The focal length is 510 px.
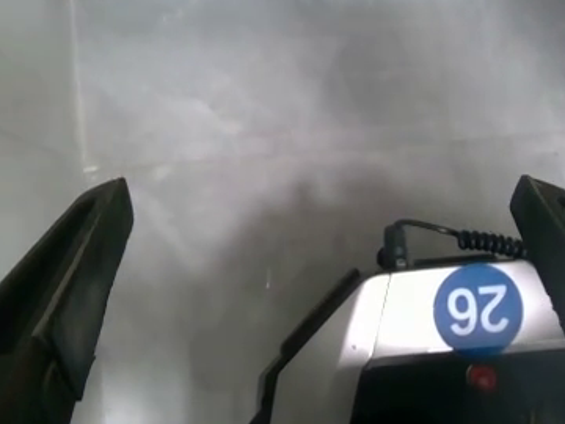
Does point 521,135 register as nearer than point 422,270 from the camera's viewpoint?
No

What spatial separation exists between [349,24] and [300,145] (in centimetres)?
19.9

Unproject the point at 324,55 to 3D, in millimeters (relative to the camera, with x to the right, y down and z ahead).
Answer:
(63, -237, 779)

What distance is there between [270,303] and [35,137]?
38.9 centimetres

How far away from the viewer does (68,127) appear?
0.720 meters

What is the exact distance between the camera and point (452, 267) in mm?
526

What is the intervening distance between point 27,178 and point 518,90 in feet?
2.326

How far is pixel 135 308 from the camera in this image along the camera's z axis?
76.7cm

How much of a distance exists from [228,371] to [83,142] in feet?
1.325

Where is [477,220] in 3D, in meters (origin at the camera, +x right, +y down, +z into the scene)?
(0.298, 0.013, 0.778)

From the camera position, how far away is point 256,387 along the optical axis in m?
0.768

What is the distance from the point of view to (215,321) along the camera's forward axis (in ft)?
2.489

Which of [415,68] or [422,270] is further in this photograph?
[415,68]

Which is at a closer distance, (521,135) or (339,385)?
(339,385)

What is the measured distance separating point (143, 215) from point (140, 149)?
0.098 m

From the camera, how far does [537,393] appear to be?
0.527m

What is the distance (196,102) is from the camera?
769mm

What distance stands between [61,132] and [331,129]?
1.253ft

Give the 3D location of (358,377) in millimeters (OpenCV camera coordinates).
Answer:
(78, 170, 524)

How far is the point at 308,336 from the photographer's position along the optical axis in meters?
0.543

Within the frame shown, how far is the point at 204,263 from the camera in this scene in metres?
0.770
